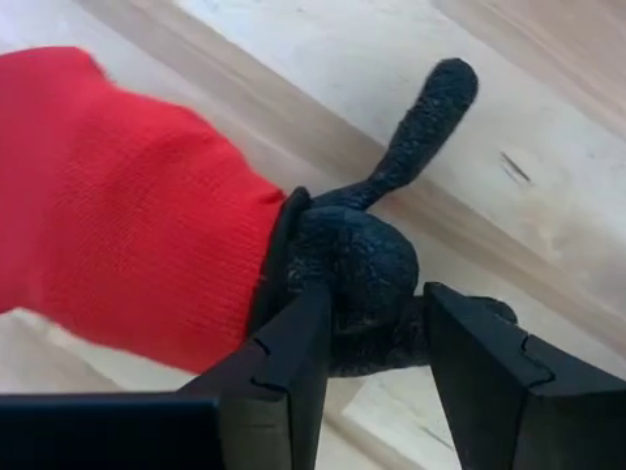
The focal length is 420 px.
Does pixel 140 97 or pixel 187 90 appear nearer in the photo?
pixel 140 97

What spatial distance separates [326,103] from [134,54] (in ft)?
0.222

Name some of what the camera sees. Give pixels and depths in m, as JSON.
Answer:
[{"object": "red glove", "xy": [106, 214], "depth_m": 0.111}]

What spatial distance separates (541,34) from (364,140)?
6.2cm

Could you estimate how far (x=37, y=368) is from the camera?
174 mm

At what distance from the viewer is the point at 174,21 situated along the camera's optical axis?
0.143m

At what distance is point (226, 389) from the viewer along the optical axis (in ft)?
0.195

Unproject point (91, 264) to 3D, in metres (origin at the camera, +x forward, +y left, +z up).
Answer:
(0.113, 0.057, -0.008)

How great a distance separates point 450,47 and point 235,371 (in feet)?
0.376

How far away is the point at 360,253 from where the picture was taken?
0.108 m

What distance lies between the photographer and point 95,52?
150 mm

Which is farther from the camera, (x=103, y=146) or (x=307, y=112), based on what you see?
(x=307, y=112)

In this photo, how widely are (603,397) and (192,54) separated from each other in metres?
0.145

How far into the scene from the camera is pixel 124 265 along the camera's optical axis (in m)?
0.113

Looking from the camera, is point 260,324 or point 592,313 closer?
point 260,324

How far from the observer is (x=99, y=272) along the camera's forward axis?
11.3 centimetres

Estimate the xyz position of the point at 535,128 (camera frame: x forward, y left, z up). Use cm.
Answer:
(12.7, -7.0, 3.3)

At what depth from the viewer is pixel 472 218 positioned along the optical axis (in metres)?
0.135
